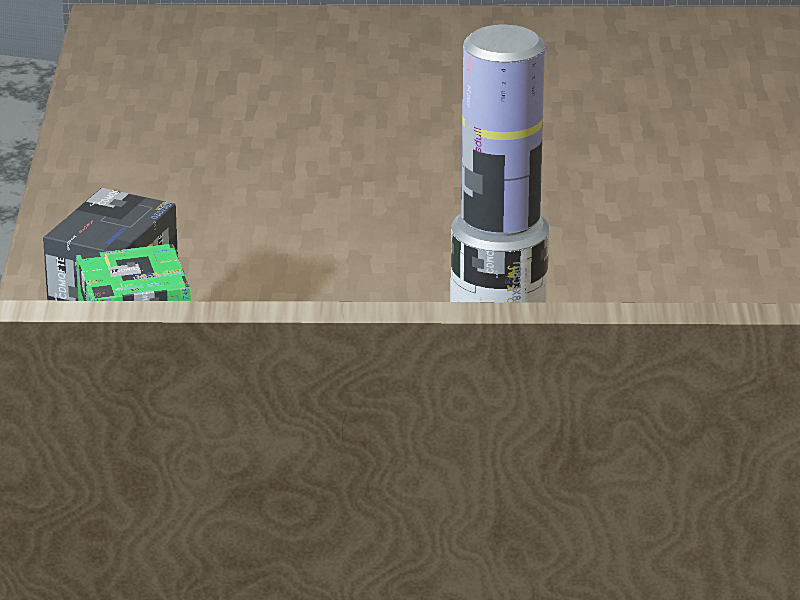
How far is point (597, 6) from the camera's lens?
3038 mm

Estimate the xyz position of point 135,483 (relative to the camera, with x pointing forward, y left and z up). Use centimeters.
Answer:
(139.5, 12.7, -8.8)

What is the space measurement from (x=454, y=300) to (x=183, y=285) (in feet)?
0.765

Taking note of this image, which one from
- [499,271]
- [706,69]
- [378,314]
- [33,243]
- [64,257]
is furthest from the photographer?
[706,69]

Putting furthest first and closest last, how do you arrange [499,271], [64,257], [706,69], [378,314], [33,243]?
1. [706,69]
2. [33,243]
3. [64,257]
4. [499,271]
5. [378,314]

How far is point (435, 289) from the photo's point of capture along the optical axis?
2.511 meters

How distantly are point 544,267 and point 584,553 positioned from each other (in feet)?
1.829

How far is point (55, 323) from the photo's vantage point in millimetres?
1351

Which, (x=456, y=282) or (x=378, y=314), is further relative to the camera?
(x=456, y=282)

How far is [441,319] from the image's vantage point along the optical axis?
135.3cm

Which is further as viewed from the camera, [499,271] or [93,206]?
[93,206]

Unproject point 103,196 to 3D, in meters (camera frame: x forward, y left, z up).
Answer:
(2.277, 0.233, 0.081)

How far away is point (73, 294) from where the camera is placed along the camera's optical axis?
2233 mm

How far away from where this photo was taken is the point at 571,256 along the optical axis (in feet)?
8.408

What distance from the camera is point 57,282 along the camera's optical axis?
223.4 cm

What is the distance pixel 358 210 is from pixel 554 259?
7.78 inches

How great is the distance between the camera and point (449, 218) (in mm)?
2625

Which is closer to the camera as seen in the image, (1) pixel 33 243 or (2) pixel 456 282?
(2) pixel 456 282

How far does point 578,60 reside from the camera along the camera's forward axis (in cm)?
292.1

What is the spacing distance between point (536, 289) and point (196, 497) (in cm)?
59.3

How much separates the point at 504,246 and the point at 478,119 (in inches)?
3.56

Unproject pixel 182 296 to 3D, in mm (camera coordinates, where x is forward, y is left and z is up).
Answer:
(2095, 157, 3)

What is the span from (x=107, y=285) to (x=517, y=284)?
330mm
